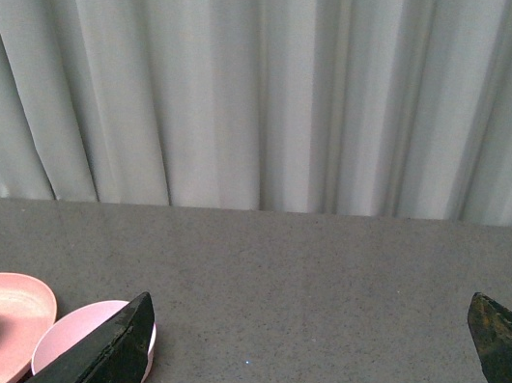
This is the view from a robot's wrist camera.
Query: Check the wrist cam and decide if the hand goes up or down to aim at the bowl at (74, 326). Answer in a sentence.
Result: To face the bowl at (74, 326) head-on, the arm should shift in its camera frame down.
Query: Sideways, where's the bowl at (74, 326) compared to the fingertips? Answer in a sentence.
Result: For the fingers to line up with the bowl at (74, 326), the hand should shift 234 mm left.
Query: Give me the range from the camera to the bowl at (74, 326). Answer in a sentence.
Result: Relative to the camera, the bowl at (74, 326) sits at a depth of 436 mm.
